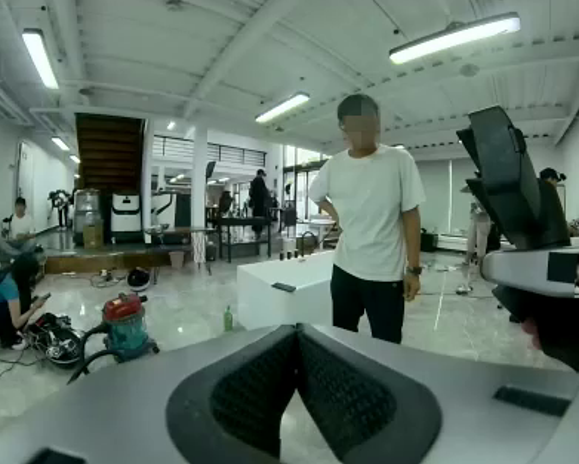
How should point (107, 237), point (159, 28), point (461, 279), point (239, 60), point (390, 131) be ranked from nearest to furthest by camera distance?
point (159, 28)
point (239, 60)
point (461, 279)
point (107, 237)
point (390, 131)

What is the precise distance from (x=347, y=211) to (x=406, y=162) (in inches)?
13.42

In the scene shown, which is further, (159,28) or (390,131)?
(390,131)

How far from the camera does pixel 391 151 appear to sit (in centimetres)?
87.9

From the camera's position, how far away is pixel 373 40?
1803 mm

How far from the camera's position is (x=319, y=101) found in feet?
11.22

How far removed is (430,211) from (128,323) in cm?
646.9

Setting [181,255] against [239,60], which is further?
[181,255]

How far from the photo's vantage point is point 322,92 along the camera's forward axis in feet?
10.14

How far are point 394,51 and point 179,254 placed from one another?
4.14 m

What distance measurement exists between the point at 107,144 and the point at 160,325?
3961 millimetres

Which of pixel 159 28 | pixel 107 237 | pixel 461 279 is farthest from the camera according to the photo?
pixel 107 237

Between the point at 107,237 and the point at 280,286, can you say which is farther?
the point at 107,237

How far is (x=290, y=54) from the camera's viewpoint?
2138mm

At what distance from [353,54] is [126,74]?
9.479 feet

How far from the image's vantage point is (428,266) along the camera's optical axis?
3.94 meters

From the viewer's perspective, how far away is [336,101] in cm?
331.4

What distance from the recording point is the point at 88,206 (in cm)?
340.7

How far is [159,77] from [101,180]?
2.61 m

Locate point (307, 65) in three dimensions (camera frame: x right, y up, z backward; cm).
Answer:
(21.4, 208.1, -238.4)

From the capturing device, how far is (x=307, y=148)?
5153 mm

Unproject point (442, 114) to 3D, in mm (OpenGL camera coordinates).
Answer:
(2904, 2197, -3415)

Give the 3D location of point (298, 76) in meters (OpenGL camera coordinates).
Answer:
(0.111, 2.098, -2.621)
